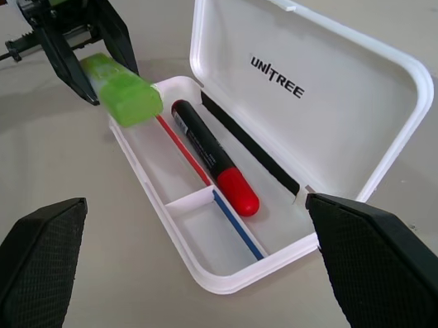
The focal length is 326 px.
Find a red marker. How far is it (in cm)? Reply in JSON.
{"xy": [214, 157], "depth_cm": 23.5}
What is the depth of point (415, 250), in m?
0.064
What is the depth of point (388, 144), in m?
0.156
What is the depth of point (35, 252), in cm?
6.6
